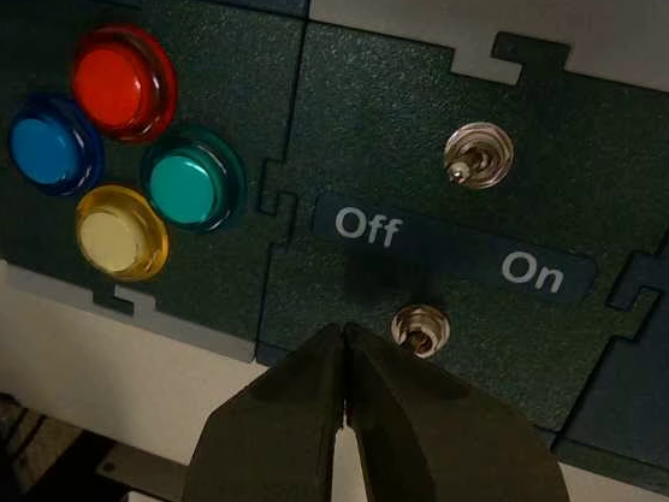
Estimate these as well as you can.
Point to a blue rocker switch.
blue rocker switch not visible
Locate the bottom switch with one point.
<419, 330>
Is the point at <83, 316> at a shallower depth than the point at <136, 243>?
nope
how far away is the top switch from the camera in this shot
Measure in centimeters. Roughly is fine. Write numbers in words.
thirteen centimetres
